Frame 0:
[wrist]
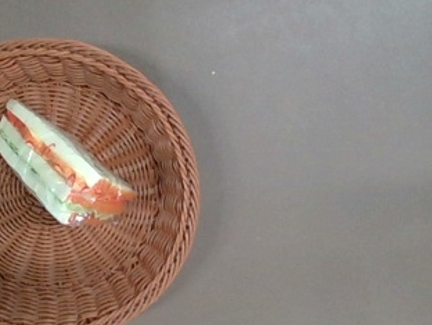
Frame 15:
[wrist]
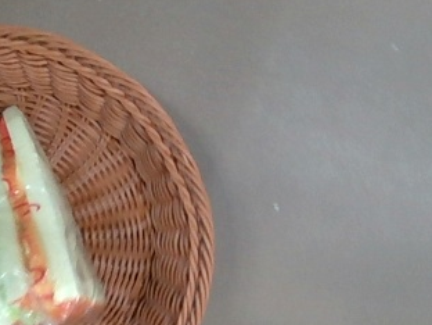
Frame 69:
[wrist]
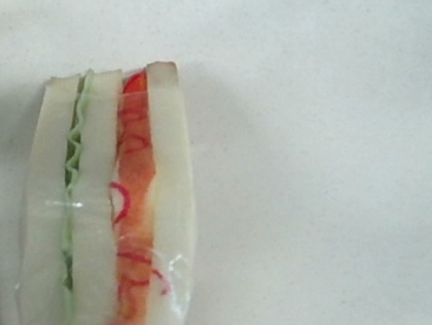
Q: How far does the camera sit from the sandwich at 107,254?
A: 0.128 m
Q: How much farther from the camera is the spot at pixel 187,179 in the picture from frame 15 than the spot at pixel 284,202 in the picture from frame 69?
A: 0.112 m
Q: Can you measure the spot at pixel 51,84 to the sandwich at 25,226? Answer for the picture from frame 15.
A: 0.108 m
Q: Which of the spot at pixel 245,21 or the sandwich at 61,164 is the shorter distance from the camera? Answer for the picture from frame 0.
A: the sandwich at 61,164
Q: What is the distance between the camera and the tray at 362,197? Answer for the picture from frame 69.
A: 0.235 m
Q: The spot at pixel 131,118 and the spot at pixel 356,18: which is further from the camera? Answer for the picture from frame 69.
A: the spot at pixel 356,18
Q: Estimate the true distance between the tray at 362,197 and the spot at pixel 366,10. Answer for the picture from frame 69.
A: 0.075 m
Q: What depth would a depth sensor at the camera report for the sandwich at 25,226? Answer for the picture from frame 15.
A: 0.288 m
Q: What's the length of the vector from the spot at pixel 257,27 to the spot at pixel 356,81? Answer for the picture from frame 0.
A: 0.116 m
